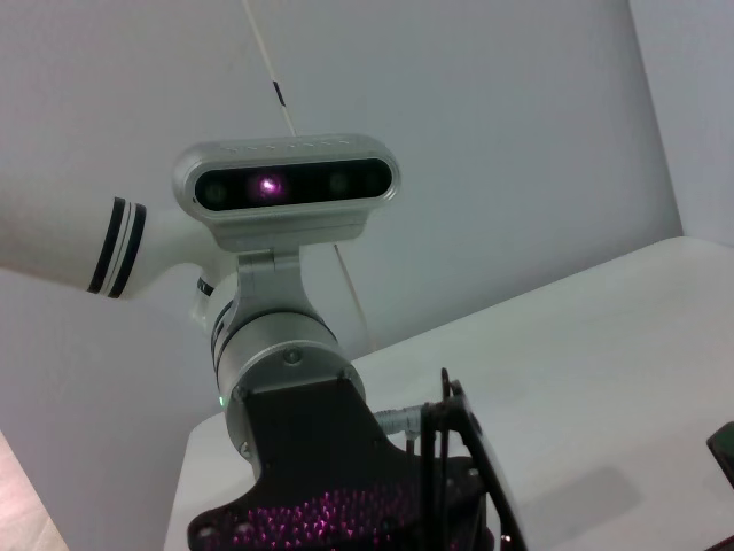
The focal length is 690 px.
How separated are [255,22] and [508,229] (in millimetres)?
349

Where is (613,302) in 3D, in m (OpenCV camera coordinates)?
(0.242, 0.025, 0.709)

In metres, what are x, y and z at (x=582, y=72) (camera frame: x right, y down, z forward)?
(0.224, -0.222, 0.758)

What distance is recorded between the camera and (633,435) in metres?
0.49

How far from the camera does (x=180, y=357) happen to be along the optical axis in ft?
2.41

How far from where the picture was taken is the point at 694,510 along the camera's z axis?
406 millimetres

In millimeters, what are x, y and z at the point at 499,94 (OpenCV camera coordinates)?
(133, -195, 743)

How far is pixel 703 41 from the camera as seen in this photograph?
2.130ft

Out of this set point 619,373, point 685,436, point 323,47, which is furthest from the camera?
point 323,47

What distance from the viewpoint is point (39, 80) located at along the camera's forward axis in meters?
0.64

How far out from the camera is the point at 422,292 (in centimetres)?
78.5

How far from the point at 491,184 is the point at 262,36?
0.29m

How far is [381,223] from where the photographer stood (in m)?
0.75

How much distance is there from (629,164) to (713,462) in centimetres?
44.4

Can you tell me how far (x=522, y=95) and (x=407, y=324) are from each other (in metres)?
0.28

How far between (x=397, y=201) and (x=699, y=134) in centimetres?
31.5

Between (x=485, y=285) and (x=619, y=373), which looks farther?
(x=485, y=285)

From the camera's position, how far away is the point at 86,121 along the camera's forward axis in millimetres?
654

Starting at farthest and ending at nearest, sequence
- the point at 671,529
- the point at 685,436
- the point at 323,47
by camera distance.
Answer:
1. the point at 323,47
2. the point at 685,436
3. the point at 671,529

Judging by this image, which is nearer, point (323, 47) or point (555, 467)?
point (555, 467)

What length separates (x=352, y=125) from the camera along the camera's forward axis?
28.15 inches

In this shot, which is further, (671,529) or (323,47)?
(323,47)

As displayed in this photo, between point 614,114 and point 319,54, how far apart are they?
1.106ft
